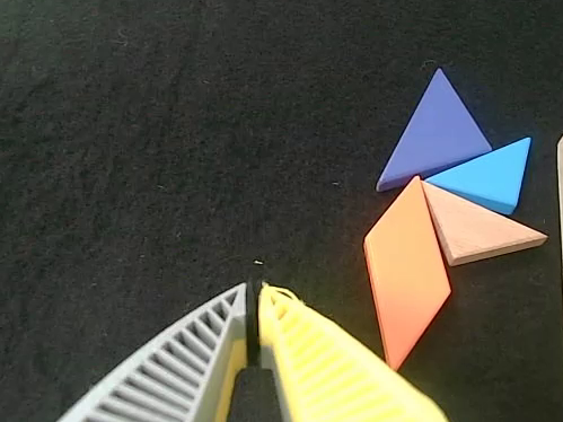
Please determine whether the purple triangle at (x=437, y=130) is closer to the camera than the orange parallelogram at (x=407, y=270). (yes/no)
No.
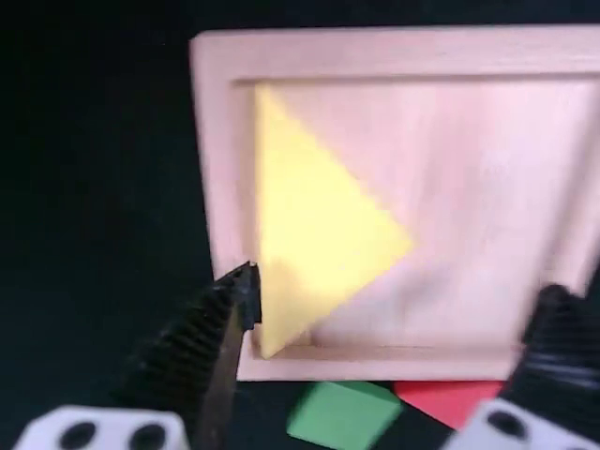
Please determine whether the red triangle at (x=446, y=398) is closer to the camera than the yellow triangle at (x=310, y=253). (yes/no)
No.
